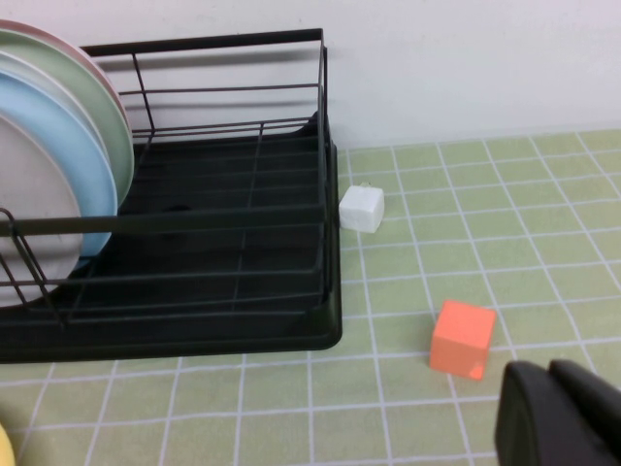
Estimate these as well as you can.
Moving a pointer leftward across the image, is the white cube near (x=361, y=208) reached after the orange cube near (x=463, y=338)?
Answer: Yes
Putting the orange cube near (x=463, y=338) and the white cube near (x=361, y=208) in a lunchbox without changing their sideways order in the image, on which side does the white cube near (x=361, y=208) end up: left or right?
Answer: Left
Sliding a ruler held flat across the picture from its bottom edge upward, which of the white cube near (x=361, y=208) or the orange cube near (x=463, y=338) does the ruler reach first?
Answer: The orange cube
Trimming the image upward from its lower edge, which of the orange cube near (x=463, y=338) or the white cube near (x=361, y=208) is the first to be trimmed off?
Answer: The orange cube
